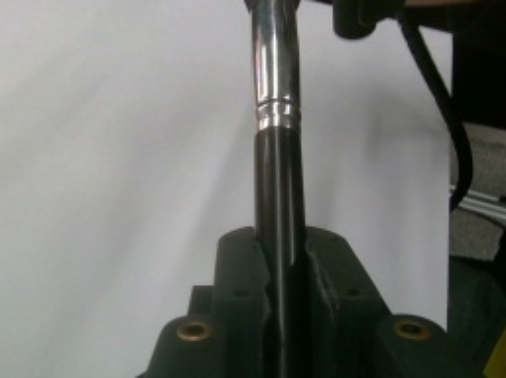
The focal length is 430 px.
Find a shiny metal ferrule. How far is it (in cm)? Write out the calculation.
Pixel: (276, 113)
Edge pixels: (255, 65), (298, 64)
Apparent span = √((298 − 255)² + (65 − 64)²) = 43 px
Real span ≈ 1.0 cm
Distance = focal length × real span / apparent span = 430 × 1.0 / 43 = 10.0 cm
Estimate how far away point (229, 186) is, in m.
0.27
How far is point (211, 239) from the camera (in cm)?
24.4
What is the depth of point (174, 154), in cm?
28.7
